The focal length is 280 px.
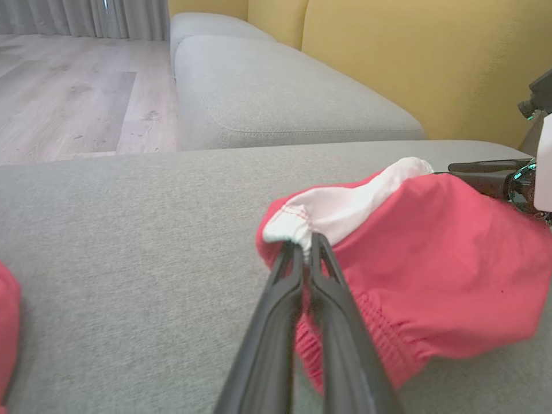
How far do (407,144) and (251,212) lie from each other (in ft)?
1.109

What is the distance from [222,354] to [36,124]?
1507 mm

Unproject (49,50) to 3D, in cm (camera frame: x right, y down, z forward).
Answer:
(-172.6, -119.6, 227.7)

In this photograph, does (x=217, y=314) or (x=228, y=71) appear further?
(x=228, y=71)

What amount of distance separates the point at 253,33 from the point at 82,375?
5.850 ft

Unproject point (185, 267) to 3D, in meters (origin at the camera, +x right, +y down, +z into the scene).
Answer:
(-0.065, 0.044, 0.210)

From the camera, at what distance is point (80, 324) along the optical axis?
171 millimetres

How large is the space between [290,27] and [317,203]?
67.59 inches

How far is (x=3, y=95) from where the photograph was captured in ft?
4.825

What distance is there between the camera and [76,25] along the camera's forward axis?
109.05 inches

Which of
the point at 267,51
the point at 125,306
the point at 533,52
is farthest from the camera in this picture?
the point at 267,51

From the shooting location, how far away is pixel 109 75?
1878mm

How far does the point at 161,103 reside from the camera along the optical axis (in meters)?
1.576

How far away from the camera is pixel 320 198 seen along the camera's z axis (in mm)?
129

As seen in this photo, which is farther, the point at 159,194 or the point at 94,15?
the point at 94,15

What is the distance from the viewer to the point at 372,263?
5.65 inches

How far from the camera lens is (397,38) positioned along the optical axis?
2.740 feet

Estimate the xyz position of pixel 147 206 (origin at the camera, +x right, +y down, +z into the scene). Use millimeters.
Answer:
(-114, 0, 263)

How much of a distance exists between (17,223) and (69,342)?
0.132m

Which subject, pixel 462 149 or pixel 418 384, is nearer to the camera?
pixel 418 384

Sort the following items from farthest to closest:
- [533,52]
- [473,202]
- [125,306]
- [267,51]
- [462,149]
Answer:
[267,51]
[533,52]
[462,149]
[473,202]
[125,306]

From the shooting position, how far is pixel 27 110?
1348mm

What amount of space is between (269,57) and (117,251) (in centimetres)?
98.1
